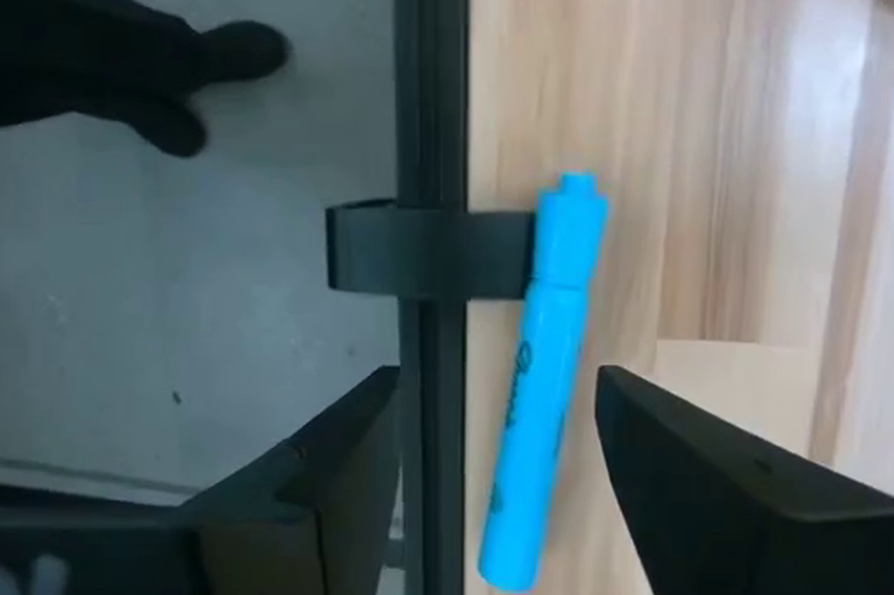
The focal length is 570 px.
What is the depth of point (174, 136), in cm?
103.4
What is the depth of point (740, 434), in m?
0.075
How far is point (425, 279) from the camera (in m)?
0.160
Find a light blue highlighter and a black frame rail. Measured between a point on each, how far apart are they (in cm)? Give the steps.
Light blue highlighter: at (541, 383), depth ≈ 15.1 cm
Black frame rail: at (429, 144), depth ≈ 15.7 cm
Difference in the image plane ≈ 7.1 cm
Depth difference = 15.7 - 15.1 = 0.6 cm
Total distance = √(difference in the image plane² + depth difference²) = √(7.1² + 0.6²) = 7.1 cm
